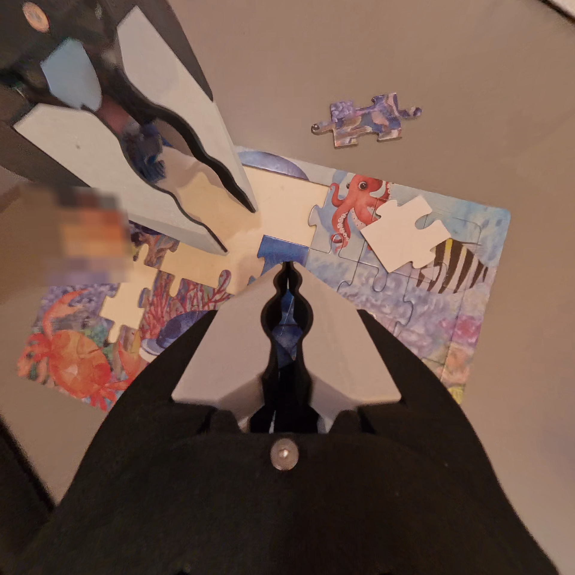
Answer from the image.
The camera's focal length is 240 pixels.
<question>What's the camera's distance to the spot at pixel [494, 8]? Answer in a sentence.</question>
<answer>The estimated depth of the spot at pixel [494, 8] from the camera is 17.1 centimeters.</answer>
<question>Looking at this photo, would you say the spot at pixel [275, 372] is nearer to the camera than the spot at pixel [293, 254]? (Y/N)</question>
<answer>Y</answer>
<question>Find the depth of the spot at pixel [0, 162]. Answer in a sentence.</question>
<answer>The depth of the spot at pixel [0, 162] is 9.0 centimeters.</answer>
